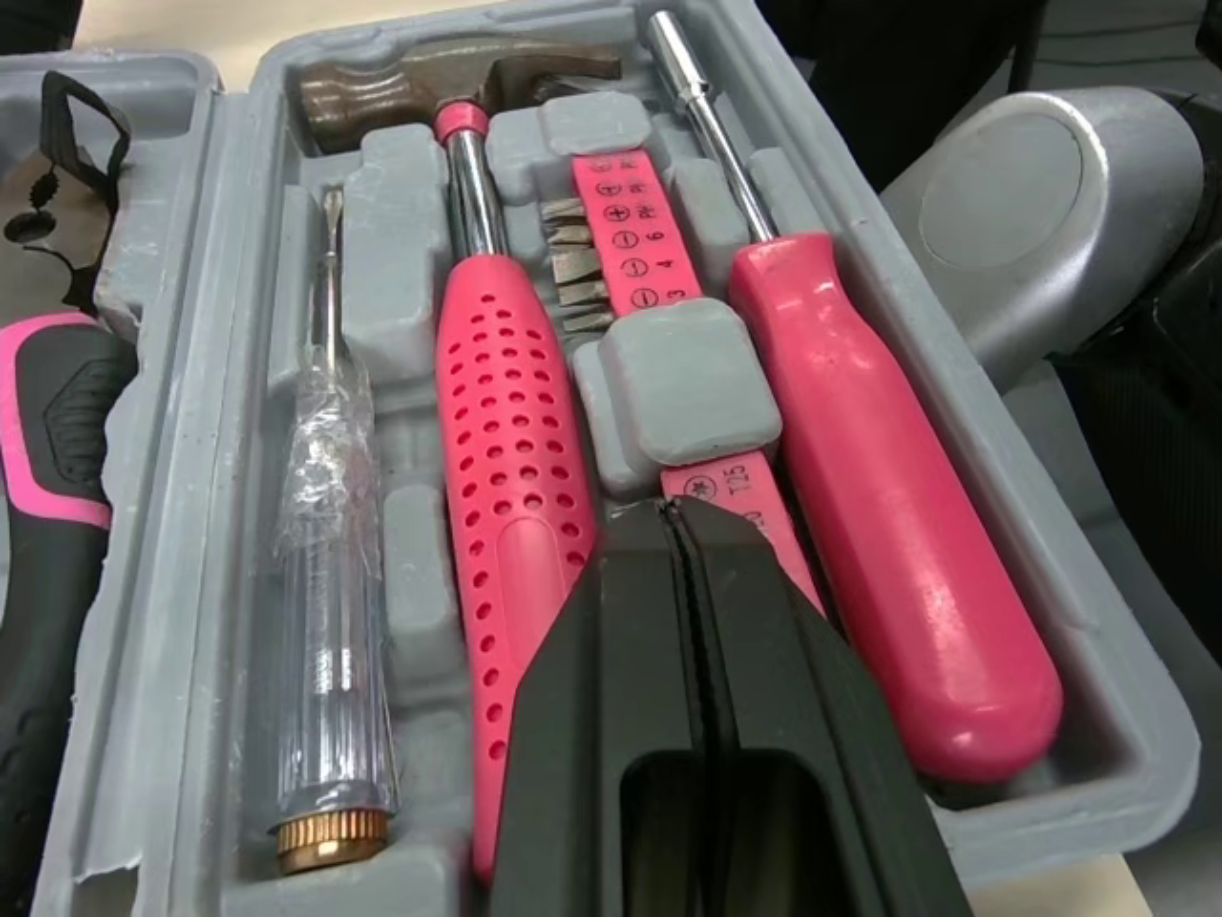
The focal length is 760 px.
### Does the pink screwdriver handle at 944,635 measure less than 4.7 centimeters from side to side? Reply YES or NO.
YES

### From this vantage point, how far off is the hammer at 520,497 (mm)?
108 millimeters

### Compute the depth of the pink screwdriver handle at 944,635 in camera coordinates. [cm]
9.0 centimeters

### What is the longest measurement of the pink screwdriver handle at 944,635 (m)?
0.090 meters

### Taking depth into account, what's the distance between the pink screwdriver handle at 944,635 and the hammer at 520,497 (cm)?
5.8 centimeters

